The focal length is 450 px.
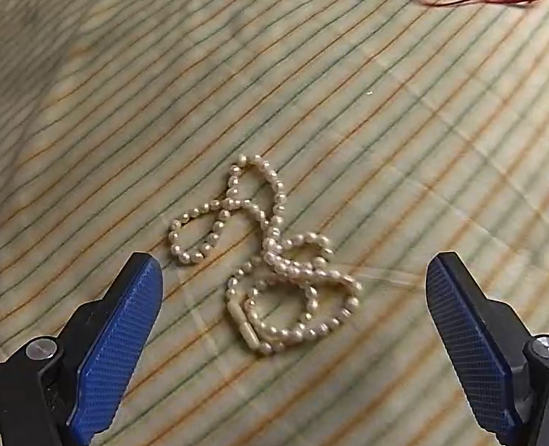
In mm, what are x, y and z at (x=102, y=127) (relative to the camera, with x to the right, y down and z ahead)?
(-77, -40, 186)

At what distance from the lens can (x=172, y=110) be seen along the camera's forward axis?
182 mm

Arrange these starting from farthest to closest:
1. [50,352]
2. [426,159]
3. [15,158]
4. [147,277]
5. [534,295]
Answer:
[15,158]
[426,159]
[534,295]
[147,277]
[50,352]

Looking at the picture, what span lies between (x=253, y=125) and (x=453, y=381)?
0.395ft

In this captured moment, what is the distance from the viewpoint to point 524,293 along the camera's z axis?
0.135 meters

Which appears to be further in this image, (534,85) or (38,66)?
(38,66)

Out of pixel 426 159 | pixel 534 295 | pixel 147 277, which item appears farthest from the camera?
pixel 426 159

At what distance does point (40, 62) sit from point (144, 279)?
6.61 inches

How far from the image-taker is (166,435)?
13.9cm

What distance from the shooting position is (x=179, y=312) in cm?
15.4

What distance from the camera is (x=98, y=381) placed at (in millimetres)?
79

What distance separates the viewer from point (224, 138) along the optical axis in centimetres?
17.4

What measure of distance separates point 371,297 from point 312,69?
97mm

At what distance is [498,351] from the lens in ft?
0.254

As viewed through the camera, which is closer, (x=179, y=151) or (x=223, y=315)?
(x=223, y=315)

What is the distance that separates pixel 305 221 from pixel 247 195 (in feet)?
0.080

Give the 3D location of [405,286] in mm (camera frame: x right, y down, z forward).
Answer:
(43, 22, 144)

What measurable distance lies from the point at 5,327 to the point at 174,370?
79mm

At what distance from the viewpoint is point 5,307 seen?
0.537ft

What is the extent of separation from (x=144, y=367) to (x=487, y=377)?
0.114 metres

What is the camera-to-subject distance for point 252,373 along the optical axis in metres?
0.143

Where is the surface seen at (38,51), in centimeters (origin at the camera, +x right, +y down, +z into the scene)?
(-13.4, -9.0, 21.1)
